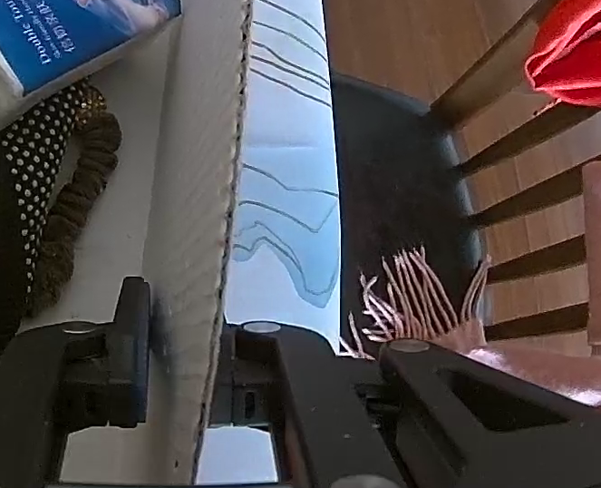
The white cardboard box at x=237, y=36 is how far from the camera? 11.6cm
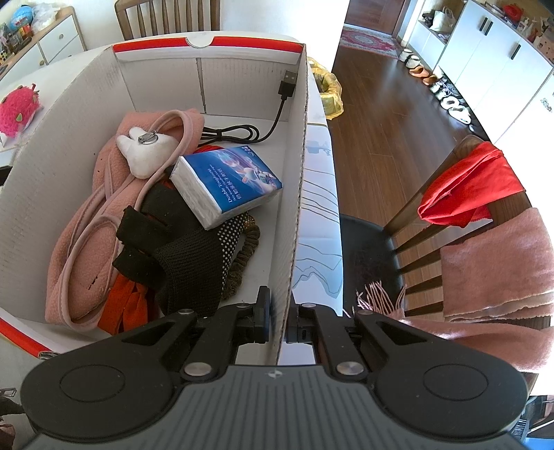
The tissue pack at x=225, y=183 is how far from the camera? 17.4cm
